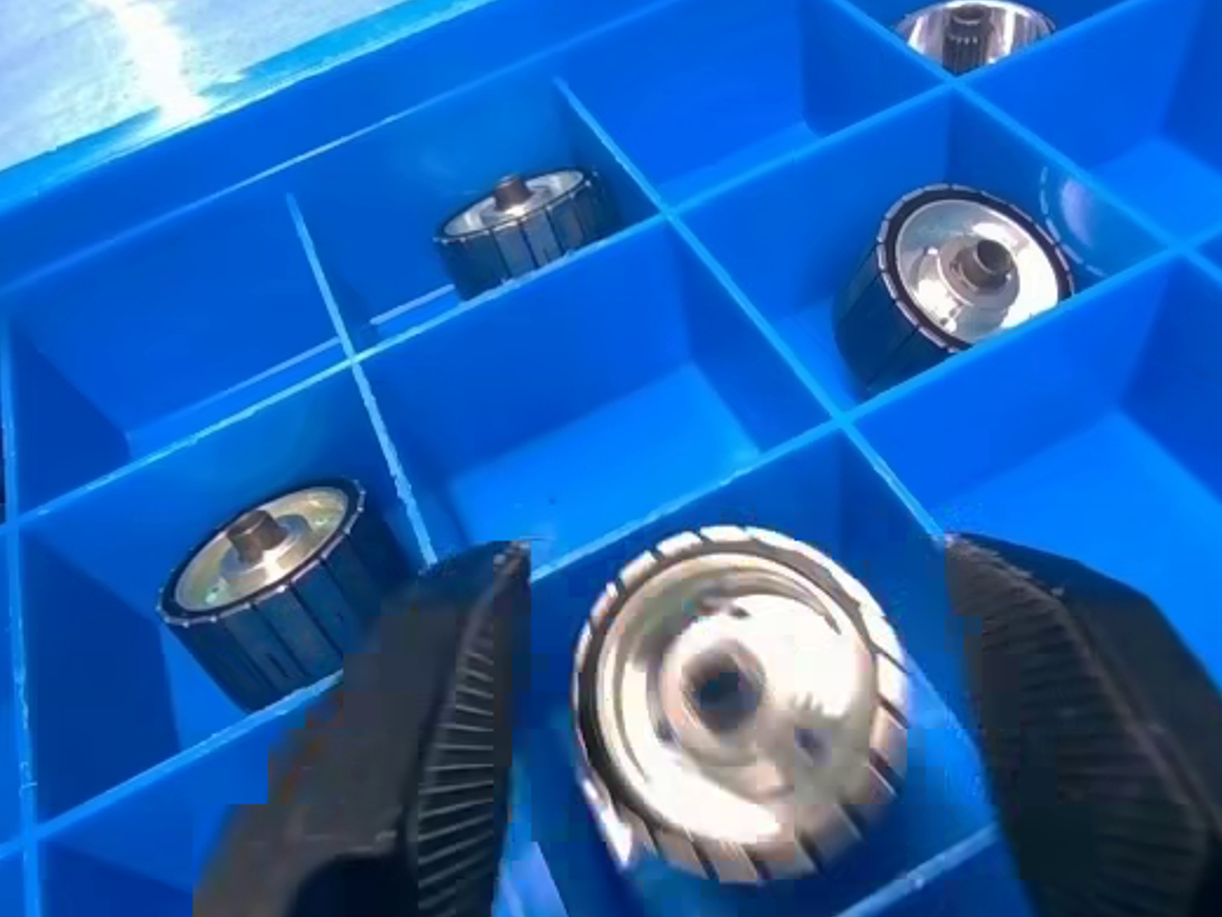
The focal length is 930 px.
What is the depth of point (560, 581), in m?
0.122
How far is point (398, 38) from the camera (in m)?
0.155
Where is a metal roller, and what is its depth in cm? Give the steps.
Pixel: (741, 690)
Edges: (574, 705), (908, 705)
Size in the image = 908 − 574 = 334 px
True size ≈ 3.9 cm
Distance from the camera = focal length × true size / size in the image = 930 × 3.9 / 334 = 10.9 cm
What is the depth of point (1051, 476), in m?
0.153
